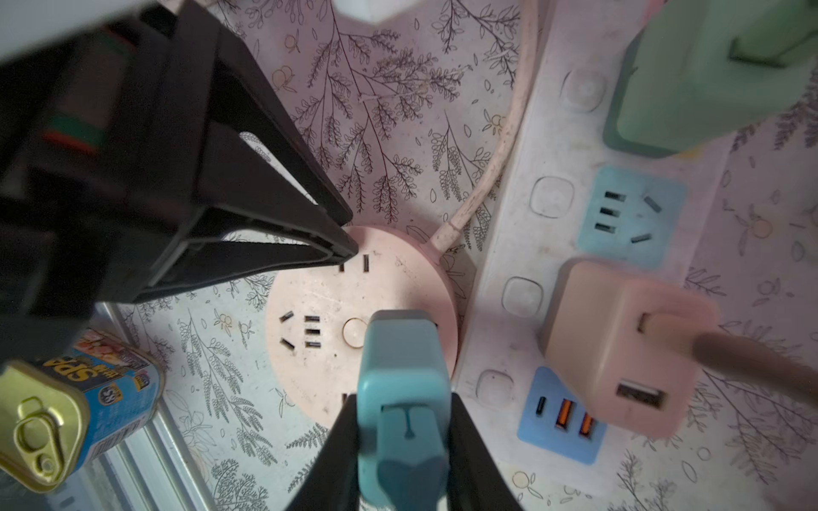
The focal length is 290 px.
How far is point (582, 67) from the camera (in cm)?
11.7
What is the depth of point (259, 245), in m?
0.11
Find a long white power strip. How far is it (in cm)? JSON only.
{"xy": [560, 155], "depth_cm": 12.0}
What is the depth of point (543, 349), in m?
0.12
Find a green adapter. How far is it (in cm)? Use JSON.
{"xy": [717, 66], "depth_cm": 7.0}
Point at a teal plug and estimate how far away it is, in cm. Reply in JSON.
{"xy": [404, 391], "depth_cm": 7.5}
